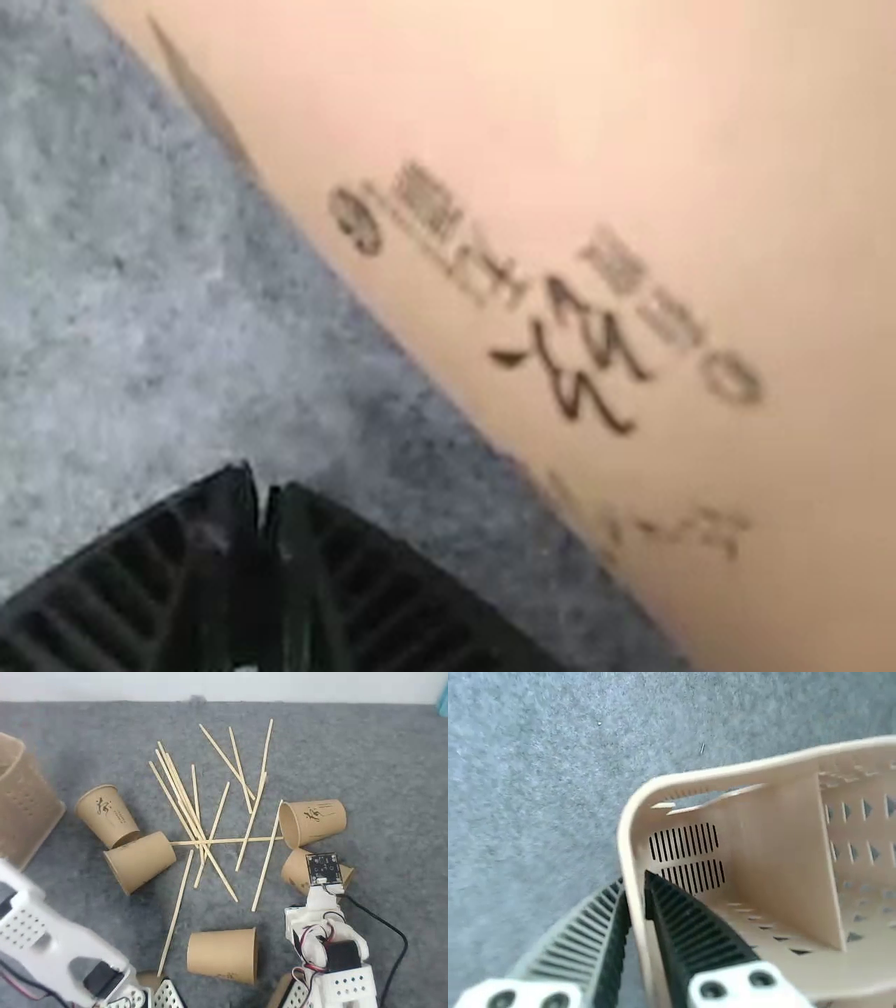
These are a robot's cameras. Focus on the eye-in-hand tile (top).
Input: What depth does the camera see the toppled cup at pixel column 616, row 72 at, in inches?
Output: 3.1 inches
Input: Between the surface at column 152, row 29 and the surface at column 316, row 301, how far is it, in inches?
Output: 1.6 inches
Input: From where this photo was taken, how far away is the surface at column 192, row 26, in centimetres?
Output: 9.6 centimetres
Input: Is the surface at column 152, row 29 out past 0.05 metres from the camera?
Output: yes
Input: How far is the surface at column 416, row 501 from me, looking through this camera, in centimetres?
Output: 13.4 centimetres
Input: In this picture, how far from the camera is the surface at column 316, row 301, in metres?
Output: 0.135 metres
